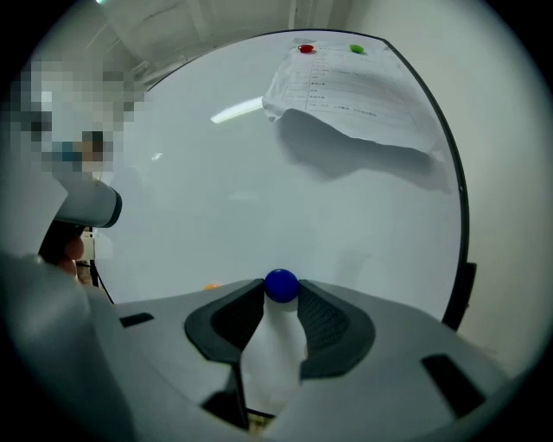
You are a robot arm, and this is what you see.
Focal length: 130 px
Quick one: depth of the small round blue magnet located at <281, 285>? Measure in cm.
Roughly 10.2 cm
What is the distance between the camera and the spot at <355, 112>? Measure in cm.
Roughly 10.1 cm
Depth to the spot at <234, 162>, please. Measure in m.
Roughly 0.129 m
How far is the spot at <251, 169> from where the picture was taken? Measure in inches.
Roughly 4.9 in
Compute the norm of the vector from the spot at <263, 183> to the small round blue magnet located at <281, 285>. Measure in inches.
Roughly 3.6 in
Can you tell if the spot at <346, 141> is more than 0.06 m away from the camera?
Yep
